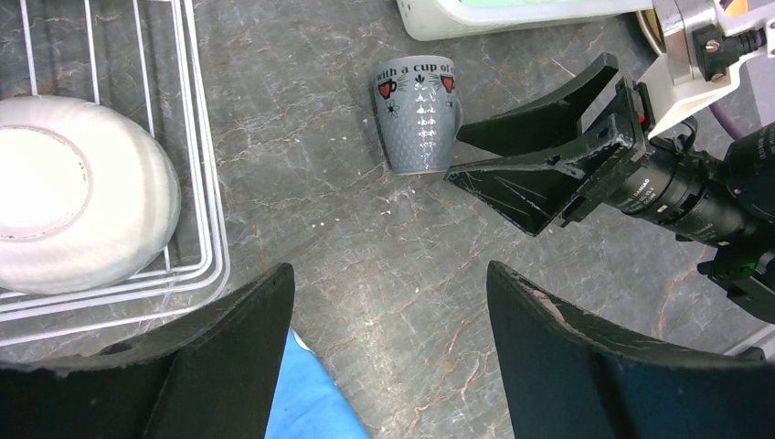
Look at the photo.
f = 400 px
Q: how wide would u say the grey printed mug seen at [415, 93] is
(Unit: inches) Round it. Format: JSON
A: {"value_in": 3}
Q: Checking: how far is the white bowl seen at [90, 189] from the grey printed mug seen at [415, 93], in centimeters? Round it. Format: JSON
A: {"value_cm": 22}
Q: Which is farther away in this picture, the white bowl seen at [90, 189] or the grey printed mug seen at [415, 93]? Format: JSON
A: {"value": "grey printed mug"}
